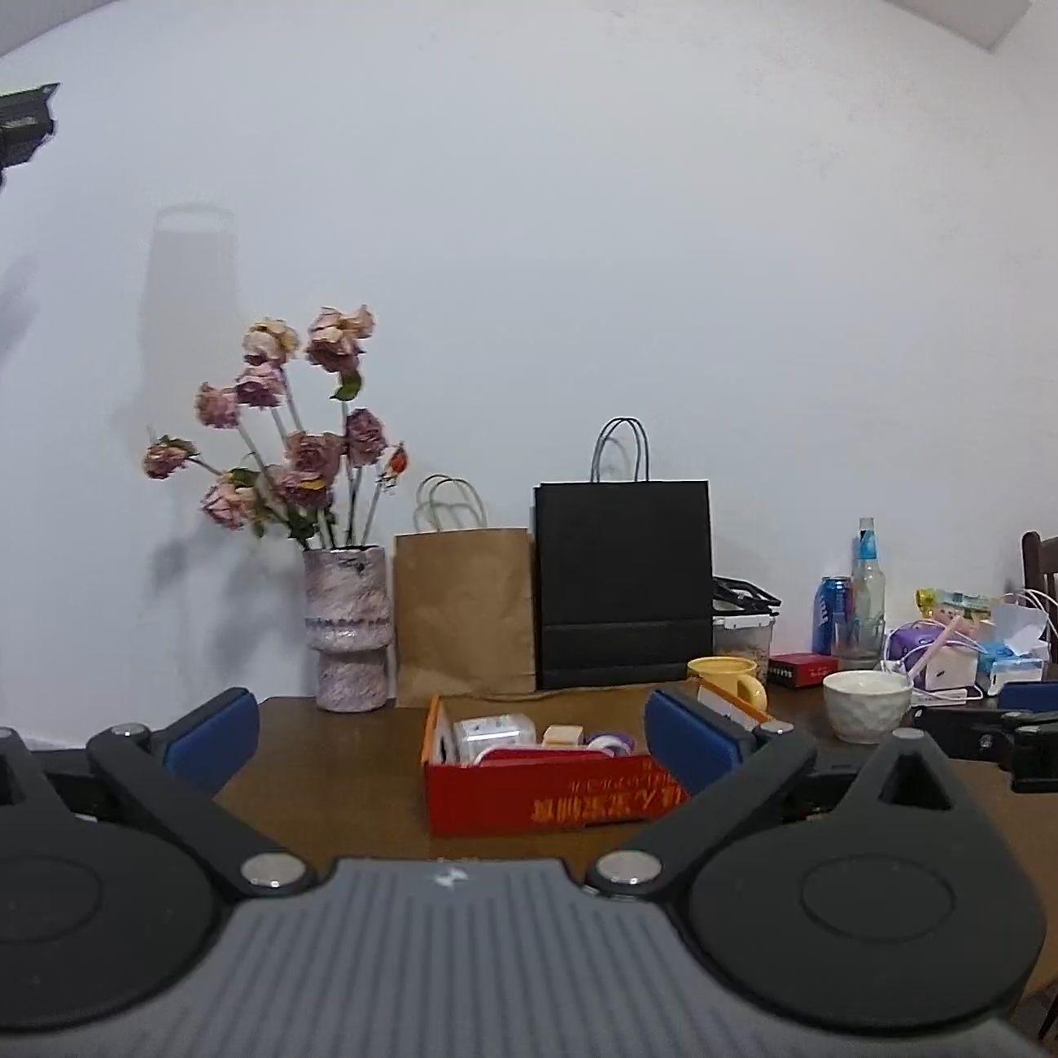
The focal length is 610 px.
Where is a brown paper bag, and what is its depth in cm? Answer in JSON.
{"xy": [463, 585], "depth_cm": 90.2}
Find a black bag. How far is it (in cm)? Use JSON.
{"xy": [621, 553], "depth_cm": 84.0}
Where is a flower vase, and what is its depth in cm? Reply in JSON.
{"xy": [350, 618], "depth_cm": 84.9}
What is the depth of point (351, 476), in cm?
83.1
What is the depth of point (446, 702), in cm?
70.0
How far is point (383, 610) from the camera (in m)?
0.882
